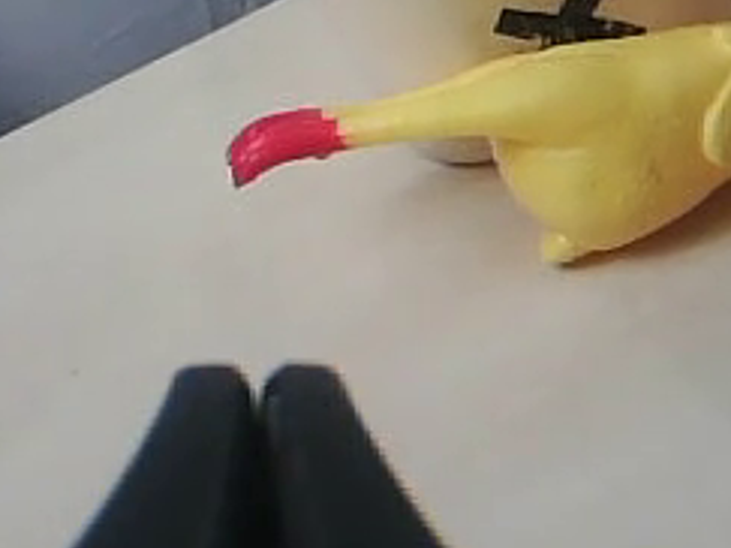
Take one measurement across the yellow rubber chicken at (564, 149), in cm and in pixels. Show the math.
True size ≈ 7.7 cm
Edge pixels: (540, 51), (590, 250)
Apparent size = √((590 − 540)² + (250 − 51)²) = 205 px
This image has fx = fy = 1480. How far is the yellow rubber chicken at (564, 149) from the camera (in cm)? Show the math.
Distance from the camera = focal length × true size ÷ apparent size = 1480 × 7.7 ÷ 205 = 55.6 cm
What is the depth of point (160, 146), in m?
0.747
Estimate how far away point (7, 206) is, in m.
0.752
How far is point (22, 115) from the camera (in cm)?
104.9
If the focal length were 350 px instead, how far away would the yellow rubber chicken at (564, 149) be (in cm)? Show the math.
Distance from the camera = focal length × true size ÷ apparent size = 350 × 7.7 ÷ 205 = 13.1 cm
